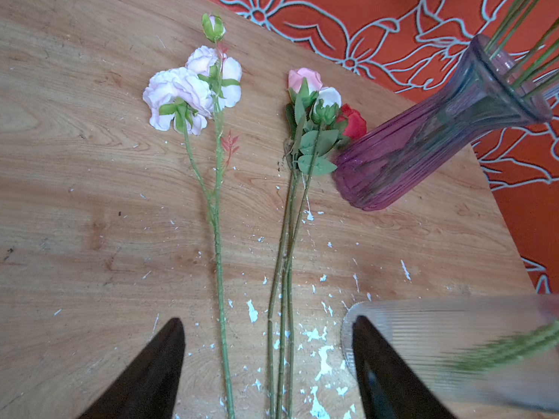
If a person looks straight into the lens, is the purple vase at 426,145 on their left side relative to the pink two-bloom stem at 181,94? -> Yes.
In the horizontal range covered by the purple vase at 426,145 and the pink two-bloom stem at 181,94, is the pink two-bloom stem at 181,94 at the left or right end? -> Left.
